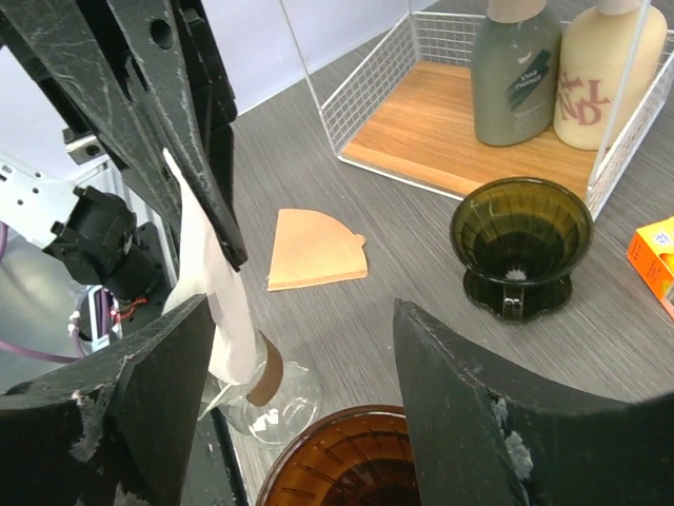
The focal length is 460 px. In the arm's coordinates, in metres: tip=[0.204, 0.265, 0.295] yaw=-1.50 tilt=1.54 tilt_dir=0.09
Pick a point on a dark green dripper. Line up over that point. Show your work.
Dark green dripper: at (519, 226)
Spot straight below the gripper: (420, 479)
Gap right in the image ≈ 0.122 m
Gap up in the image ≈ 0.192 m
Image right, in the arm's axes = (cos(yaw), sin(yaw)) = (cos(-1.50), sin(-1.50)) = (0.071, -0.997)
Image up, in the arm's axes = (-sin(yaw), cos(yaw)) = (0.997, 0.071)
Move = gap right · image right + gap up · image up = 0.122 · (0.071, -0.997) + 0.192 · (0.997, 0.071) = (0.200, -0.108) m
Target = tip + move = (0.204, 0.265) + (0.200, -0.108) = (0.404, 0.157) m
Length of the move = √(0.200² + (-0.108)²) = 0.227 m
Lined up before the move (within 0.02 m)? 0.227 ≥ 0.02, so no
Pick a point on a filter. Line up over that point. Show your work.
Filter: at (209, 265)
Spot straight below the gripper: (420, 479)
Gap right in the image ≈ -0.029 m
Gap up in the image ≈ 0.014 m
Image right, in the arm's axes = (cos(yaw), sin(yaw)) = (cos(-1.50), sin(-1.50)) = (0.071, -0.997)
Image up, in the arm's axes = (-sin(yaw), cos(yaw)) = (0.997, 0.071)
Move = gap right · image right + gap up · image up = -0.029 · (0.071, -0.997) + 0.014 · (0.997, 0.071) = (0.012, 0.030) m
Target = tip + move = (0.204, 0.265) + (0.012, 0.030) = (0.216, 0.295) m
Length of the move = √(0.012² + 0.030²) = 0.032 m
Lined up before the move (within 0.02 m)? 0.032 ≥ 0.02, so no
